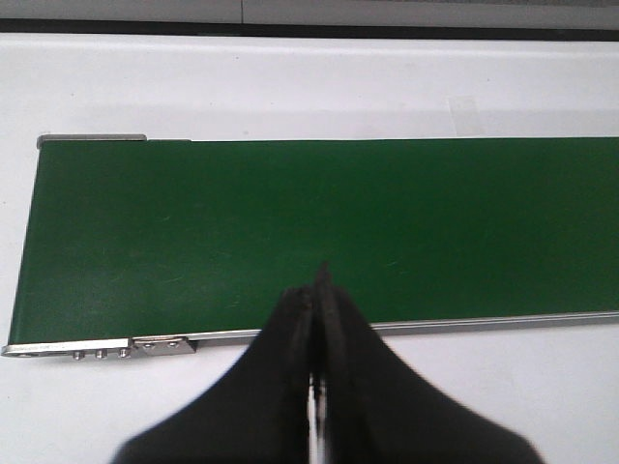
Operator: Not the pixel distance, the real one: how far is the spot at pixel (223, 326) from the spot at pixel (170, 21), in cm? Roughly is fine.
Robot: Approximately 33 centimeters.
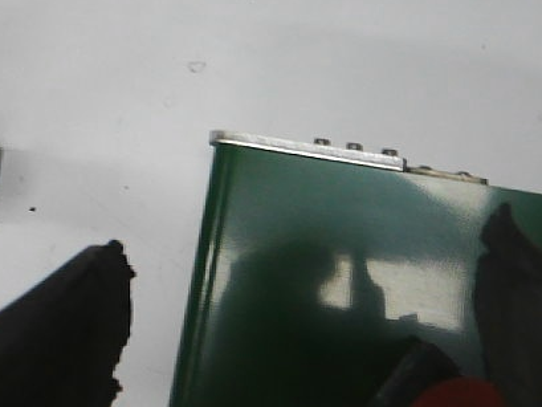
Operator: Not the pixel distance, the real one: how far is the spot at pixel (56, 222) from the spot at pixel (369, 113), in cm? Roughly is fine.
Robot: Approximately 17 centimeters.
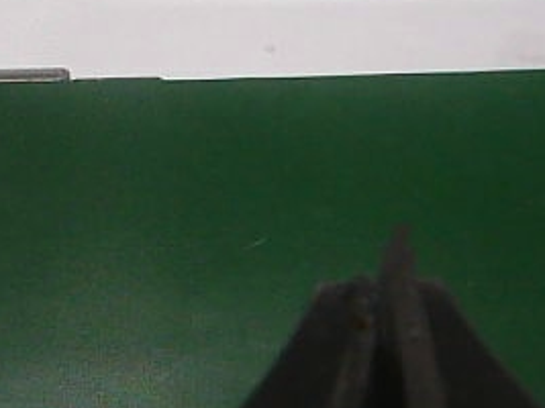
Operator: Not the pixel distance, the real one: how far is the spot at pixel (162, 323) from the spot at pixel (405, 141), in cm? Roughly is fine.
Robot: Approximately 11 centimeters.
